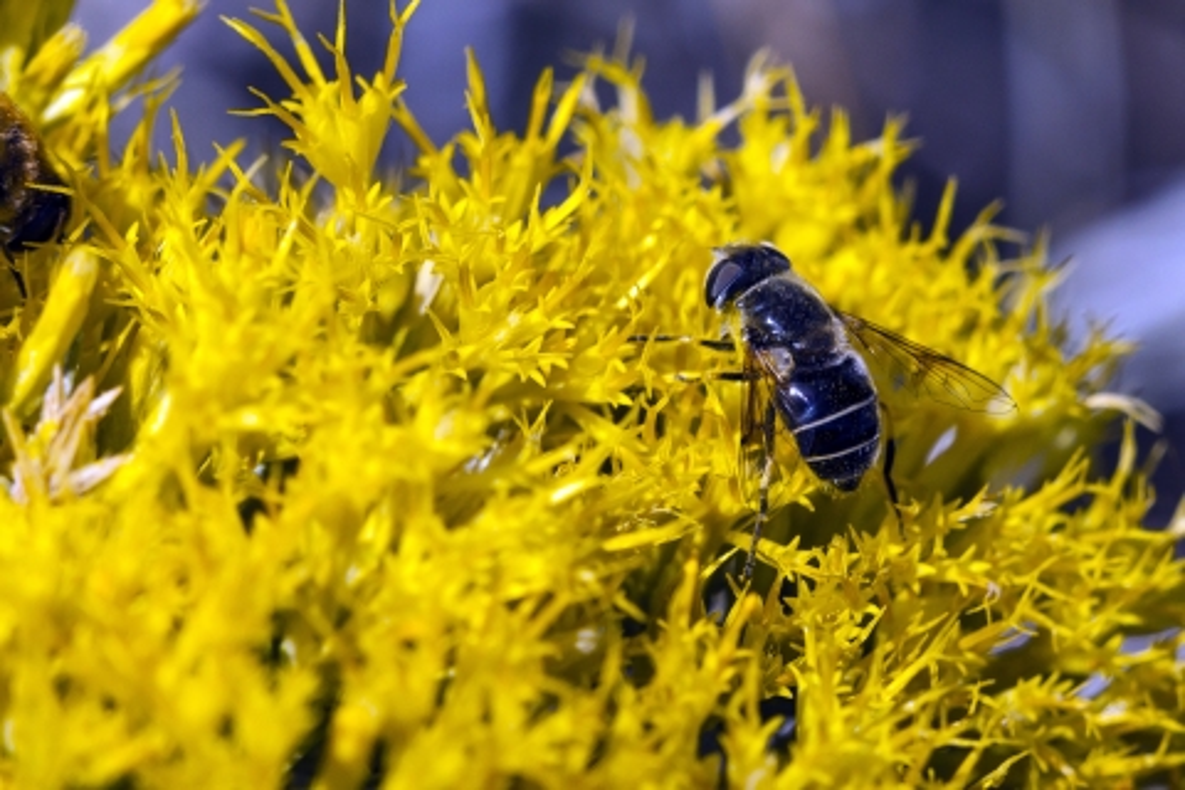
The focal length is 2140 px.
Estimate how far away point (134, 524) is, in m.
0.079
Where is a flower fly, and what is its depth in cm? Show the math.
Location: (818, 374)
Edges: (704, 295), (1010, 408)
Size in the image = sqrt((1010 - 704)^2 + (408 - 295)^2) = 326 px
Real size ≈ 1.5 cm
Distance = focal length * real size / size in the image = 2140 * 1.5 / 326 = 9.8 cm
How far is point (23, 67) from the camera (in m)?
0.102
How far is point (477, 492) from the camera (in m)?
0.085
